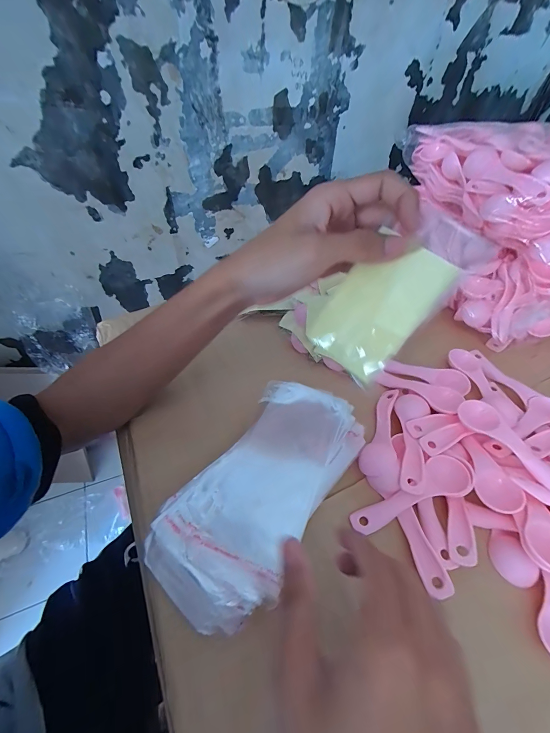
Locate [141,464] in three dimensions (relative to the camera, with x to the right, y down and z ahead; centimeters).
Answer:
(-12.7, 9.4, 29.0)

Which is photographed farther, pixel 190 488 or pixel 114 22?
pixel 114 22

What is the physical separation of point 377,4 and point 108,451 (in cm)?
144.7

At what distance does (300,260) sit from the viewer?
0.198 m

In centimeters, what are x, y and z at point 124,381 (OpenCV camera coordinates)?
(-13.7, 1.4, 27.6)

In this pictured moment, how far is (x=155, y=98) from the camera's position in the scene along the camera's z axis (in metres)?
0.633

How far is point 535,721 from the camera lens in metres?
0.199

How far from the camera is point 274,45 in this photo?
635mm

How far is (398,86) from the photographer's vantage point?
31.07 inches

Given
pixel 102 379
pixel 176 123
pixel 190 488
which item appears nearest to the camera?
pixel 190 488

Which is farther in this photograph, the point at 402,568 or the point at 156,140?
the point at 156,140

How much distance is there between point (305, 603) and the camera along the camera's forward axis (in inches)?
6.24

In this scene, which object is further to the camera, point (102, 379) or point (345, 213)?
point (102, 379)

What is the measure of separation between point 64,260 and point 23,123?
0.283 meters

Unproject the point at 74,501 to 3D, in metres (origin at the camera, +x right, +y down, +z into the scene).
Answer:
(-0.611, 0.412, 0.928)

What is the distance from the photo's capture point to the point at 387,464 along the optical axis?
276 millimetres

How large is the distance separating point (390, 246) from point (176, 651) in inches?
12.11

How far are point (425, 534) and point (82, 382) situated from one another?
32.8cm

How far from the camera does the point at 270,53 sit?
64.1 centimetres

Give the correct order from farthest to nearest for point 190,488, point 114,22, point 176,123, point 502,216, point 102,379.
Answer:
point 176,123 > point 114,22 > point 502,216 > point 102,379 > point 190,488

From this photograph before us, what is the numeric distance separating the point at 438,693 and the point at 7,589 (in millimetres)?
1156

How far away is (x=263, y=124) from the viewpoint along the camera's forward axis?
2.431 feet

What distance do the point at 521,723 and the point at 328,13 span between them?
3.422ft
